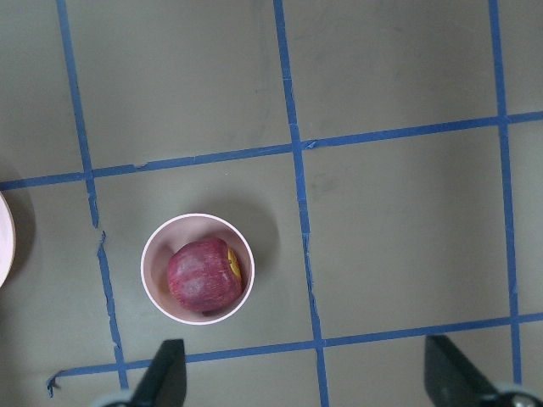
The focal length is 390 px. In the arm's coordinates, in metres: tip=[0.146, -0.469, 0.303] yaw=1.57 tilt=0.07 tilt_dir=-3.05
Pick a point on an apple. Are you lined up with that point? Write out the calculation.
Apple: at (204, 275)
Going straight down, the gripper lands at: (287, 244)
Error right in the image ~ -0.085 m
Error up in the image ~ -0.021 m
Image right, in the arm's axes = (cos(yaw), sin(yaw)) = (cos(1.57), sin(1.57)) = (0.001, 1.000)
Image up, in the arm's axes = (-sin(yaw), cos(yaw)) = (-1.000, 0.001)
Move = error right * image right + error up * image up = -0.085 * (0.001, 1.000) + (-0.021) * (-1.000, 0.001) = (0.021, -0.085) m
Target = tip + move = (0.146, -0.469) + (0.021, -0.085) = (0.167, -0.554) m
Length of the move = sqrt(0.021**2 + (-0.085)**2) = 0.088 m
Lined up (within 0.02 m)? 0.088 >= 0.02, so no
